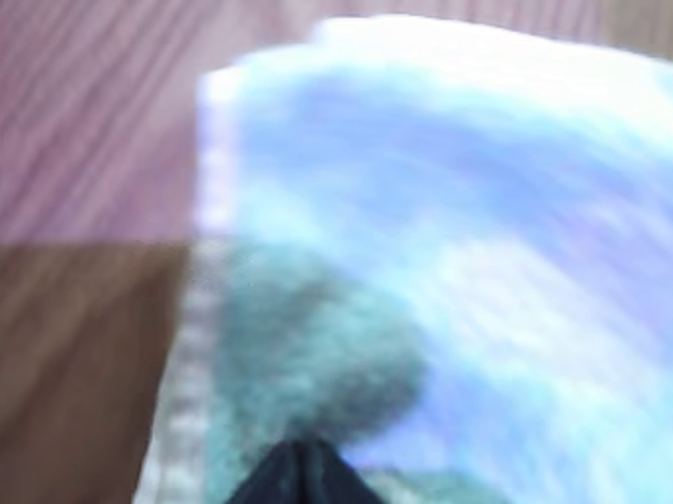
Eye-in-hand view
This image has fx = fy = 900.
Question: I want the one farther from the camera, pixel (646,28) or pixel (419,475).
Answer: Pixel (646,28) is more distant.

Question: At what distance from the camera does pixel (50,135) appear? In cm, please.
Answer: It's roughly 16.1 cm from the lens.

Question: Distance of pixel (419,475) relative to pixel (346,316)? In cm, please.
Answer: Approximately 2.7 cm.

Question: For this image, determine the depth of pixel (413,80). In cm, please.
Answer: Its depth is about 15.3 cm.

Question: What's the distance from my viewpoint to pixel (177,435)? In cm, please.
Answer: 13.8 cm or so.

